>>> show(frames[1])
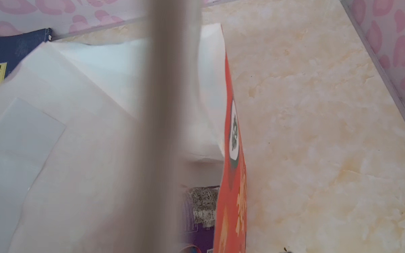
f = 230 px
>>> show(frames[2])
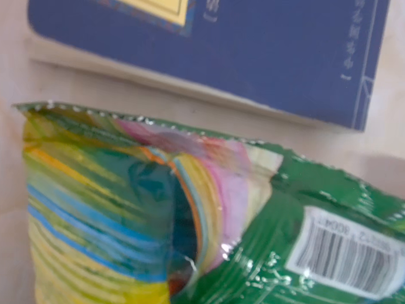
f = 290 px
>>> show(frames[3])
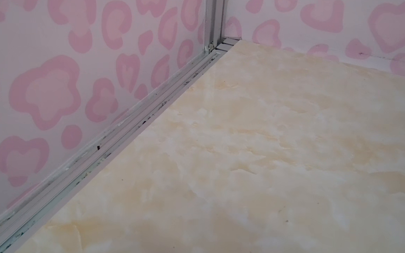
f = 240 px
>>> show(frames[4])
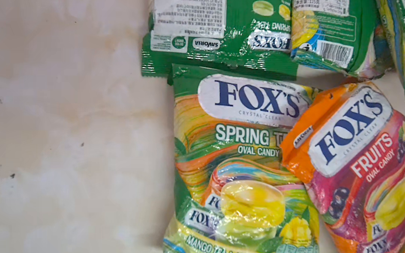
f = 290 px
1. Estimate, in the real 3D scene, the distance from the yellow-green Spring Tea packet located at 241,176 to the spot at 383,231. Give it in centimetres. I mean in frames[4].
Somewhere around 13.0 cm.
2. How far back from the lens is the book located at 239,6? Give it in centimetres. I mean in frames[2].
Around 9.8 cm.
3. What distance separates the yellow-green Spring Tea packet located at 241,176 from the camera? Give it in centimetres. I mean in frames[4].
Its depth is about 20.7 cm.
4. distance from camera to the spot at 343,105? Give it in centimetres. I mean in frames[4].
Looks like 23.5 cm.
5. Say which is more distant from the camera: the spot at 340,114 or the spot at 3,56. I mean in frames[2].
The more distant is the spot at 340,114.
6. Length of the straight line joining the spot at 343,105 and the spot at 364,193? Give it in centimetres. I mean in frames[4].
Looks like 6.8 cm.
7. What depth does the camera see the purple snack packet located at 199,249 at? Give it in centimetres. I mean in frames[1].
Close to 25.1 cm.
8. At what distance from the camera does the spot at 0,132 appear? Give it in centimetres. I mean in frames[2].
Estimated at 7.6 cm.
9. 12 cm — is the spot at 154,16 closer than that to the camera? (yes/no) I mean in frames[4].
no
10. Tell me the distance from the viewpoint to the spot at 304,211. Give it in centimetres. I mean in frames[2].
The spot at 304,211 sits about 8.9 cm away.
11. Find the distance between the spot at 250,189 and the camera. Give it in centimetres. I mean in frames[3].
Depth: 24.5 cm.
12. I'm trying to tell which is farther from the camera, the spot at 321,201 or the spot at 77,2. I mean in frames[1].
Looks like the spot at 77,2.
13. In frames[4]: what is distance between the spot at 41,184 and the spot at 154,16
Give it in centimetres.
About 13.9 cm.
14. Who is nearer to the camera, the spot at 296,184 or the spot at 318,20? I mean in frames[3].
Looks like the spot at 296,184.
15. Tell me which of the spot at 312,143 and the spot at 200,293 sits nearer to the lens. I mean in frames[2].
The spot at 200,293 is closer to the camera.
